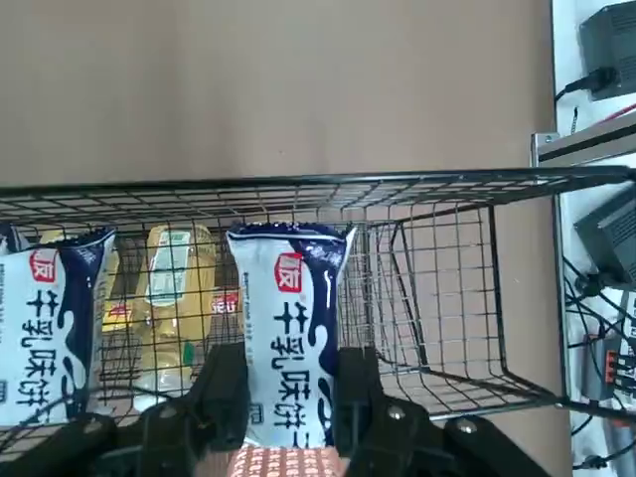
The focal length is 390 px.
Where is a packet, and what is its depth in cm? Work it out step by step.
Position in the image: (289, 333)
Edge pixels: (290, 225), (290, 447)
Size in pixels = 447 - 225 = 222 px
Actual size ≈ 7.3 cm
Depth = focal length · actual size / size in pixels = 390 · 7.3 / 222 = 12.8 cm
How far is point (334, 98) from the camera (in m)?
0.555
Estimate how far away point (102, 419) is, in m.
0.093
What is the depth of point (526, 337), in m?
0.586
